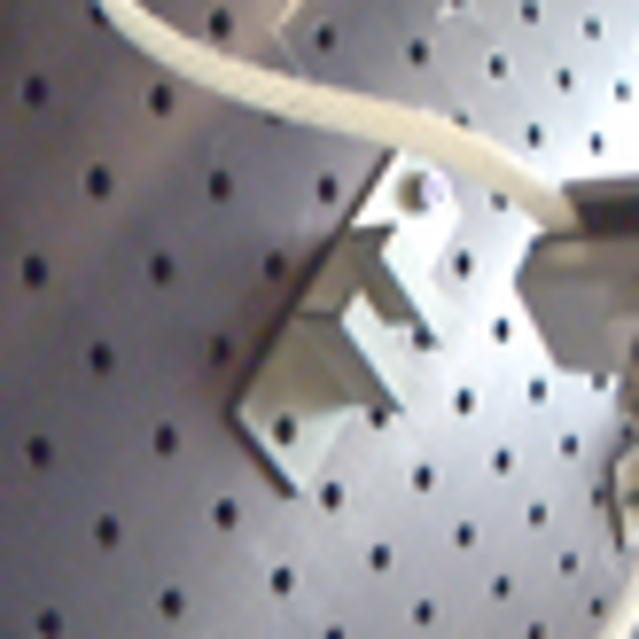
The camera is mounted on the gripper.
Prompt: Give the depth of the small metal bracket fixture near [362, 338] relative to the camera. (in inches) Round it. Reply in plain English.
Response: Relative to the camera, the small metal bracket fixture near [362, 338] sits at a depth of 8 inches.

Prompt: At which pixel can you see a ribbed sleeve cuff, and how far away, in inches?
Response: I can't find the ribbed sleeve cuff in this picture.

